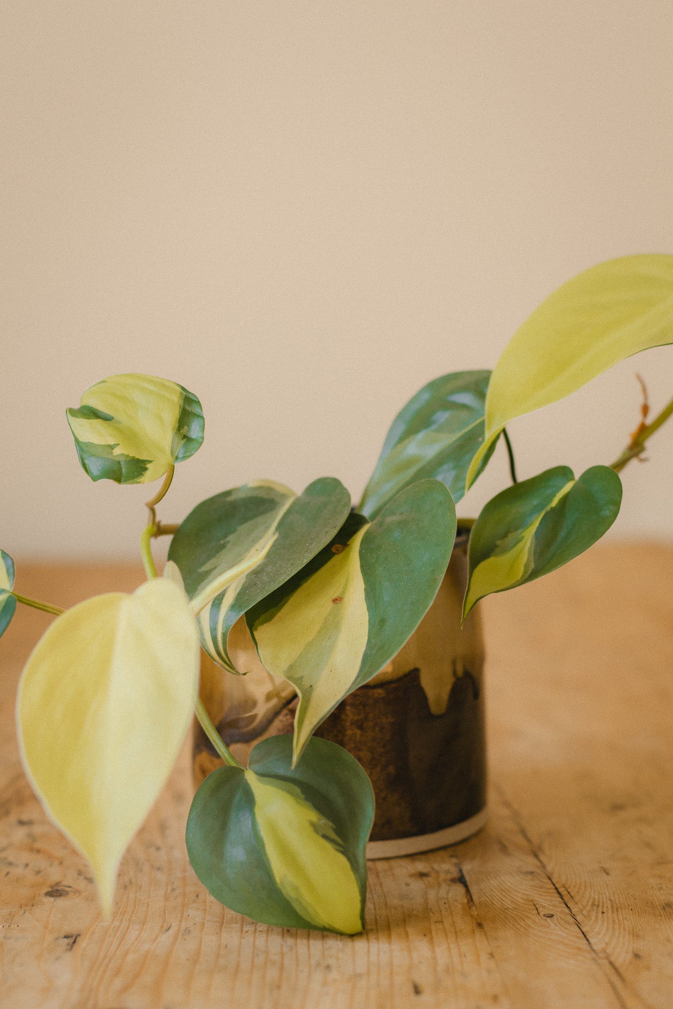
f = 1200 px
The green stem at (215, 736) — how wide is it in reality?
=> 3 mm
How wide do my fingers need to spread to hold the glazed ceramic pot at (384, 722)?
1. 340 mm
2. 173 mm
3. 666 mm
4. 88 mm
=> 4
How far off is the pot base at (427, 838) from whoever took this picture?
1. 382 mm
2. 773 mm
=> 1
